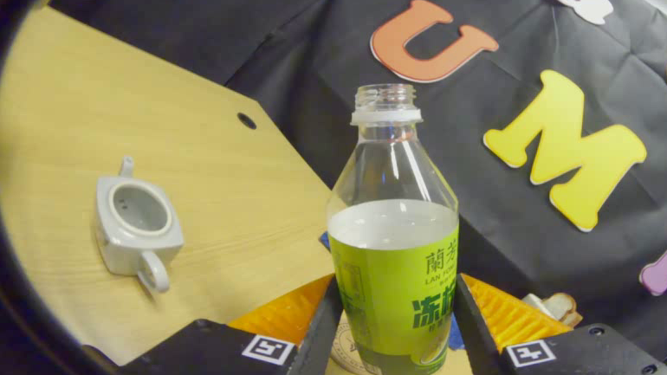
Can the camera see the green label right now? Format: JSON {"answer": true}
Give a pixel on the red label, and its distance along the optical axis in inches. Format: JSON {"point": null, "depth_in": null}
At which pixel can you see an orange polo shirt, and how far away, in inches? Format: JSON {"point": null, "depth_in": null}
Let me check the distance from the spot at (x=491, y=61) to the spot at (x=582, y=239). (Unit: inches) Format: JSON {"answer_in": 21.5}
